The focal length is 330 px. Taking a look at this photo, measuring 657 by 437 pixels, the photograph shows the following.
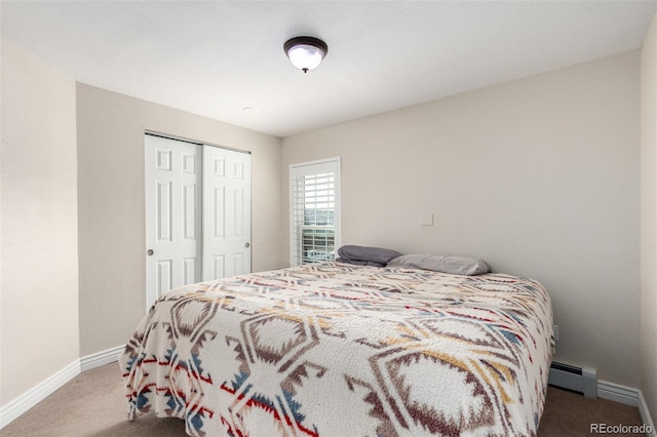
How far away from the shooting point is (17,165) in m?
2.14

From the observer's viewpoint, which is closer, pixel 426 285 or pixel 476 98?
pixel 426 285

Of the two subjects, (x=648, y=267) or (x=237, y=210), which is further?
(x=237, y=210)

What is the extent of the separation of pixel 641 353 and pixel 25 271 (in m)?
4.07

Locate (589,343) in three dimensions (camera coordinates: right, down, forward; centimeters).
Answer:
(184, 88, 229)

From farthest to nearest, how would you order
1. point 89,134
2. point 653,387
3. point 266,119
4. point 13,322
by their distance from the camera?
1. point 266,119
2. point 89,134
3. point 13,322
4. point 653,387

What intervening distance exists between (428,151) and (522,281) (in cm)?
145

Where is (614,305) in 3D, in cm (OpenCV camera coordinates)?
(193, 59, 220)

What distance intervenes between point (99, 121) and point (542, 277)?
12.5 feet

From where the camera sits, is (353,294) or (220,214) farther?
(220,214)

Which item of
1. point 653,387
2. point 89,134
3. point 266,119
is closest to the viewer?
point 653,387

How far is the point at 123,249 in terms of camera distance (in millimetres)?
2922

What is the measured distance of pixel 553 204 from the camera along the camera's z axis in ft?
7.95

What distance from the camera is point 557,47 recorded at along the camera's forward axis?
2.14 meters

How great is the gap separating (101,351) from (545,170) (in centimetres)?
390

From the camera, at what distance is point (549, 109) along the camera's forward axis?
97.0 inches

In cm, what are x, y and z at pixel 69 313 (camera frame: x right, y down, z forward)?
(-203, 74, 255)

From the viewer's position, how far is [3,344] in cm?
203

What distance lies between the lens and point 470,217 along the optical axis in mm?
2828

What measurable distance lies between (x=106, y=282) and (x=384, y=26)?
295 cm

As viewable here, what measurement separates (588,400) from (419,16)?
2.68m

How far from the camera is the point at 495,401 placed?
0.91 meters

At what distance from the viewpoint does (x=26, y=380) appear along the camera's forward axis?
2146 millimetres
